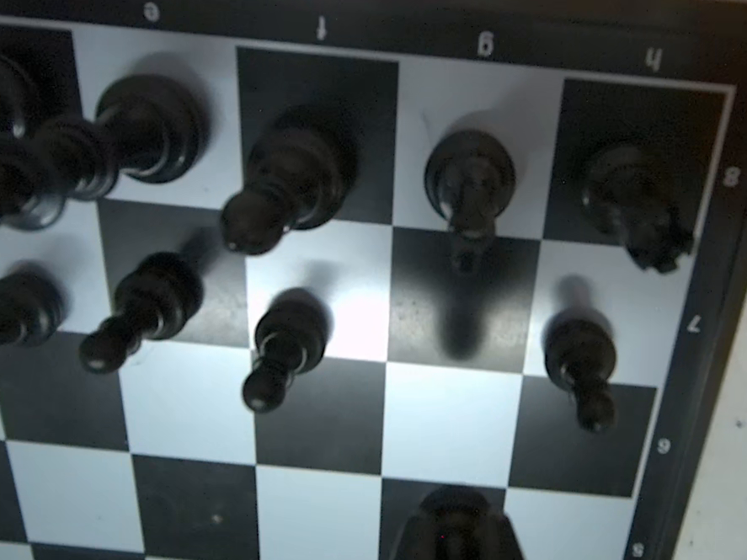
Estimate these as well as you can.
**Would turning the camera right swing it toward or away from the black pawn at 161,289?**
away from

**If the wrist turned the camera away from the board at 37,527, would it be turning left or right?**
right

